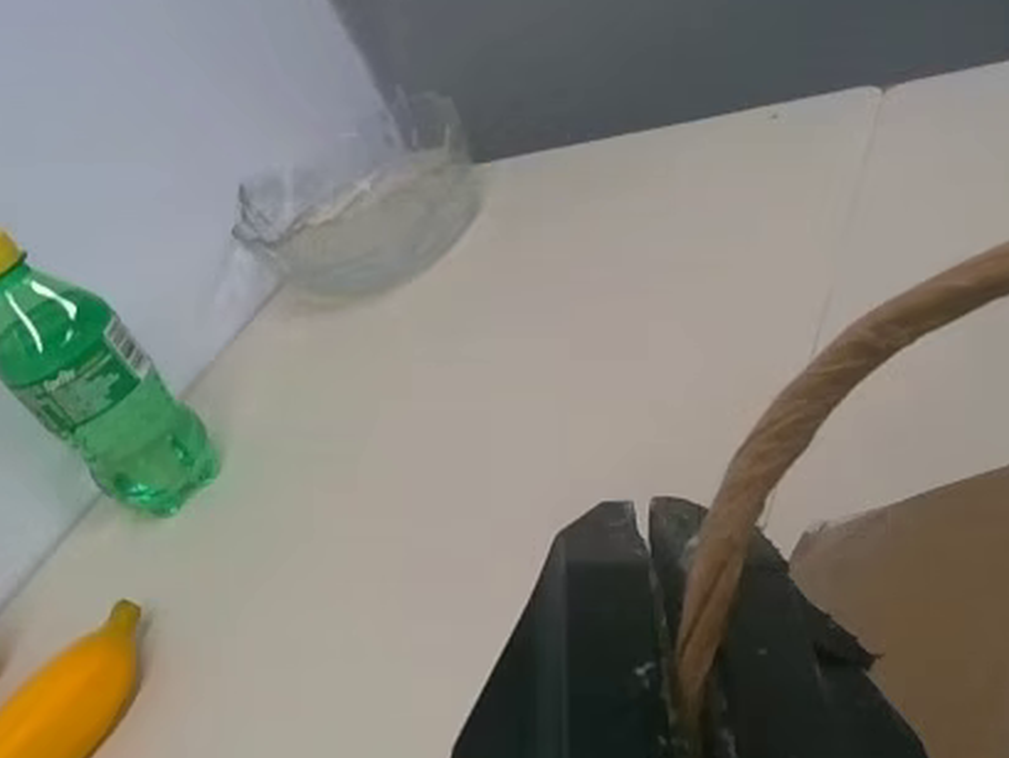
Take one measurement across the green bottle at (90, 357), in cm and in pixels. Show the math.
Real size ≈ 5.8 cm
Endpoints: (32, 411), (123, 327)
Apparent size = √((123 - 32)² + (411 - 327)²) = 124 px
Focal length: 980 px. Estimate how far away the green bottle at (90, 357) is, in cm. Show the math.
Distance = focal length · real size / apparent size = 980 · 5.8 / 124 = 45.8 cm
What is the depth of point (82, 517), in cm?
55.6
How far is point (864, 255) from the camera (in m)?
0.45
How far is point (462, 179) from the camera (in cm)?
64.8
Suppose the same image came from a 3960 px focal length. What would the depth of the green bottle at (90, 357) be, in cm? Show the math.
Distance = focal length · real size / apparent size = 3960 · 5.8 / 124 = 185.2 cm
